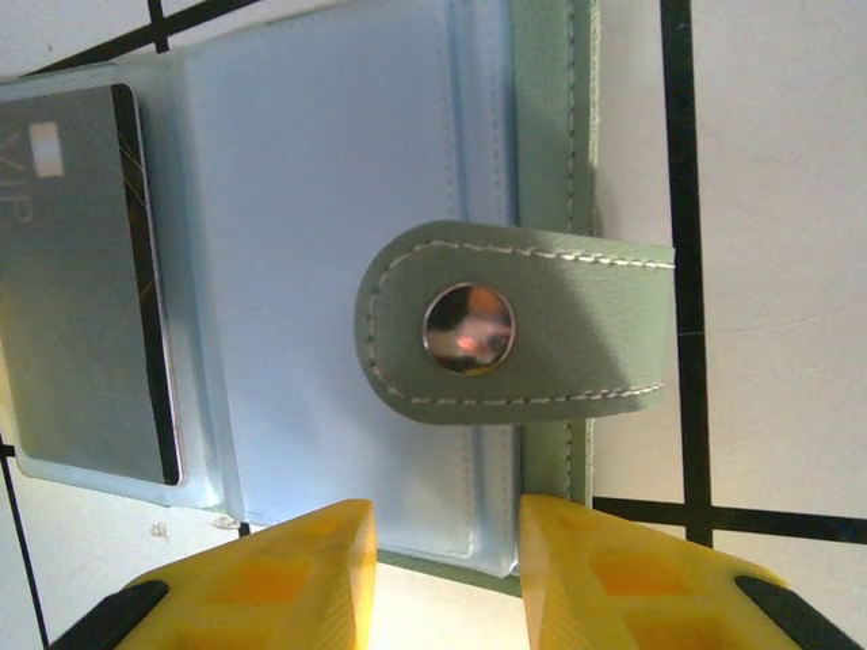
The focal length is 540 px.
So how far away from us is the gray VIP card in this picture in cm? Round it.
12 centimeters

